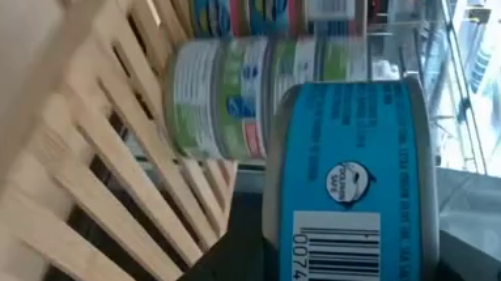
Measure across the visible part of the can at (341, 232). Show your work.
Physical size ≈ 3.4 cm
Opposite edges: (263, 232), (438, 232)
Apparent size = 438 - 263 = 175 px
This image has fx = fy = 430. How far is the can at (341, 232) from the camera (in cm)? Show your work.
Distance from the camera = focal length · physical size / apparent size = 430 · 3.4 / 175 = 8.4 cm
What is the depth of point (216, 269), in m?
0.071
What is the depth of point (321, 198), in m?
0.085
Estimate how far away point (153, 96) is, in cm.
25.2
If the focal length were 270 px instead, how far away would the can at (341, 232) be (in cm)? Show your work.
Distance from the camera = focal length · physical size / apparent size = 270 · 3.4 / 175 = 5.2 cm
